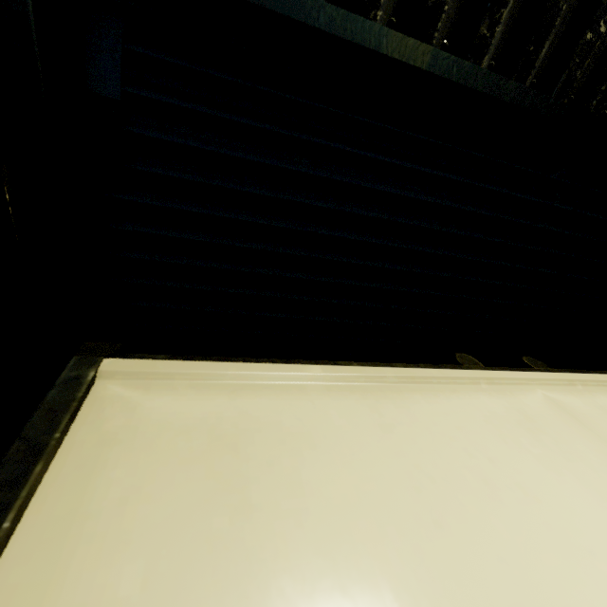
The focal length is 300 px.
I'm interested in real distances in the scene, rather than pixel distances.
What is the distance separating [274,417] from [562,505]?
61 centimetres

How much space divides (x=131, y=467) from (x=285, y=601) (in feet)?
1.00

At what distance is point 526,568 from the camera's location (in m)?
0.49

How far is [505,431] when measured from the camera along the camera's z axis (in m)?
0.79

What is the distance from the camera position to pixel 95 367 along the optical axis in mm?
650

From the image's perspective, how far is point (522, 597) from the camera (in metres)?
0.45

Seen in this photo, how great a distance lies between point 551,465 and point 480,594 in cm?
43

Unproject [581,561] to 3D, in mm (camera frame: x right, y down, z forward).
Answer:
(479, 443, 522)

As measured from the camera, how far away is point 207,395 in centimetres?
68

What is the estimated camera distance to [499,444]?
74cm

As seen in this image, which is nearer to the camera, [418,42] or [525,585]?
[525,585]

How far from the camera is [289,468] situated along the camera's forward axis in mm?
562

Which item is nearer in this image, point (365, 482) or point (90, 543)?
point (90, 543)

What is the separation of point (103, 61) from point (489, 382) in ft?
4.83

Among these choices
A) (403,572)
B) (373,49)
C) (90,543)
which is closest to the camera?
(90,543)

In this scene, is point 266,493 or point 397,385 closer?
point 266,493

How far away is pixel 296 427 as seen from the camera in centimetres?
65

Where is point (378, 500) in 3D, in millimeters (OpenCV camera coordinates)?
(135, 352, 542)

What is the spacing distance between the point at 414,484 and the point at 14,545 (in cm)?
62

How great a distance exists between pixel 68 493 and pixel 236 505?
25 centimetres

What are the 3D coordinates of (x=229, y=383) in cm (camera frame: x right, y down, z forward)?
(-18, 19, 73)

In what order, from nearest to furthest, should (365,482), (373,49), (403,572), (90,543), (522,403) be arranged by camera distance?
1. (90,543)
2. (403,572)
3. (365,482)
4. (373,49)
5. (522,403)

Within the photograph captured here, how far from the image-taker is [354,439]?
66 centimetres
